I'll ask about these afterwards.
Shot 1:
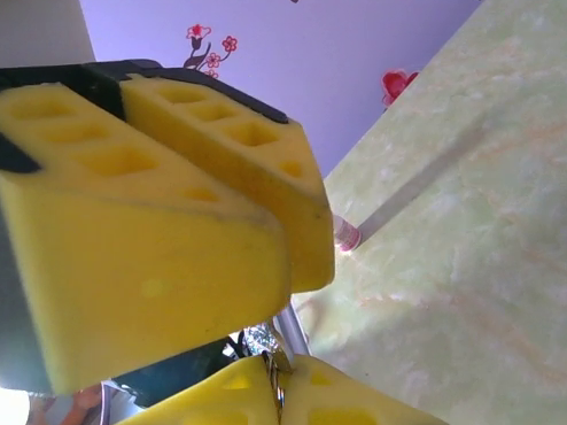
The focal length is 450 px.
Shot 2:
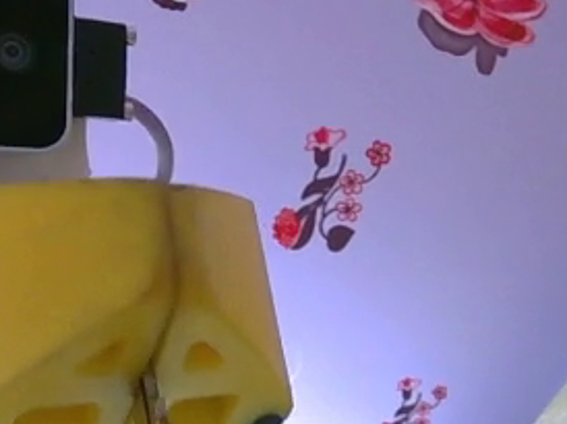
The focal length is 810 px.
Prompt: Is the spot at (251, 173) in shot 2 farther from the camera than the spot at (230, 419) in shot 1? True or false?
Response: true

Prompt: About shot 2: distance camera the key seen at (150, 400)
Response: 9.9 cm

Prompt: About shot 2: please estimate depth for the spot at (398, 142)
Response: 64.0 cm

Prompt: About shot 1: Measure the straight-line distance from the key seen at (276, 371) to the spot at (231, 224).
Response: 3.7 cm

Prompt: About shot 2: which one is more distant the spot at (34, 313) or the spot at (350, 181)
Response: the spot at (350, 181)

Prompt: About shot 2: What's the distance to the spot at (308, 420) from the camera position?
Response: 67.5 cm

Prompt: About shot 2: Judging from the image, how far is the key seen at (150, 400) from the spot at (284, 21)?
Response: 56.3 cm

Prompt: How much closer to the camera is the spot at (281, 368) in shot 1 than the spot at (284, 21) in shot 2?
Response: 55.1 cm

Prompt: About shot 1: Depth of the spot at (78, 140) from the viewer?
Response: 7.2 cm

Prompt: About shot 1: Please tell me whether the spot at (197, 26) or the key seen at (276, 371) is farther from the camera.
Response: the spot at (197, 26)

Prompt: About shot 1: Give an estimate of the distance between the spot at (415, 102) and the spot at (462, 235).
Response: 24.0 cm

